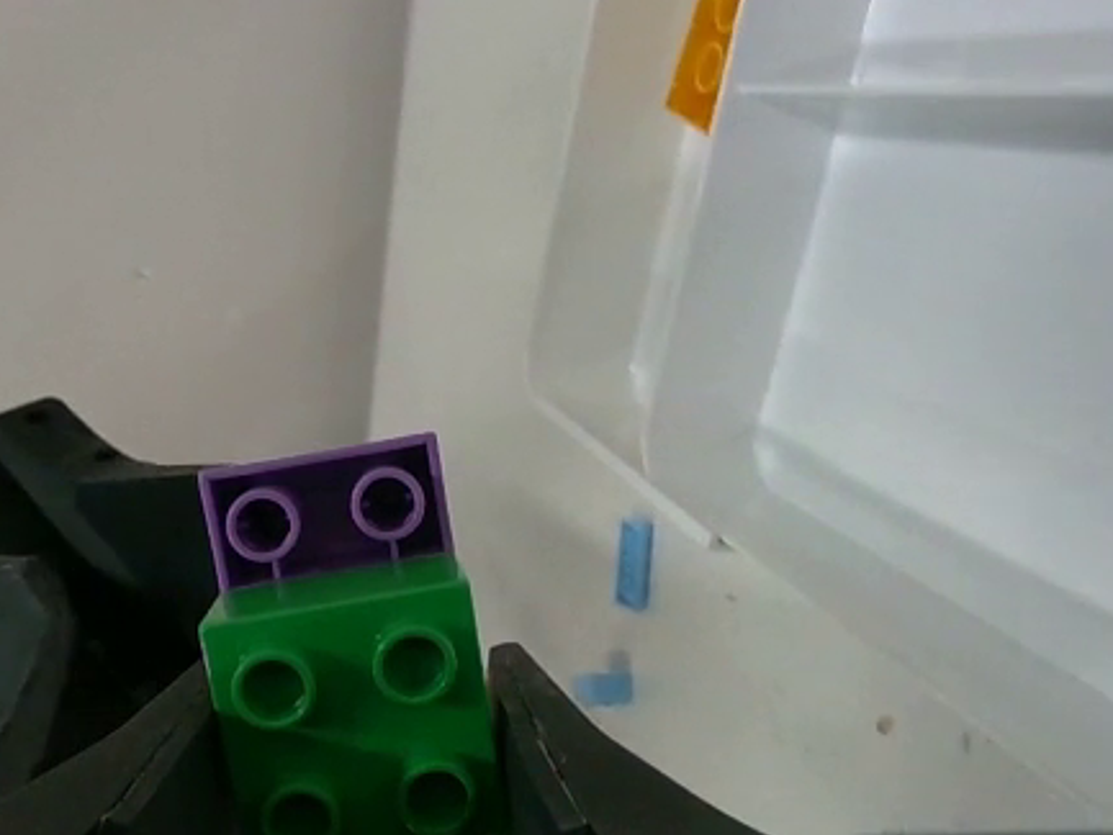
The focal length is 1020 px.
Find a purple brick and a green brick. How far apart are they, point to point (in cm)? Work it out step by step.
Purple brick: at (356, 507), depth ~ 13.3 cm
Green brick: at (343, 674), depth ~ 12.1 cm
Offset in the image plane ~ 2.0 cm
Depth offset = 13.3 - 12.1 = 1.2 cm
Straight-line distance = sqrt(offset in the image plane**2 + depth offset**2) = sqrt(2.0**2 + 1.2**2) = 2.3 cm
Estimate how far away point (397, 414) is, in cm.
67.1
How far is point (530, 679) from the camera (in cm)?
12.6
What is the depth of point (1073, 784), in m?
0.195
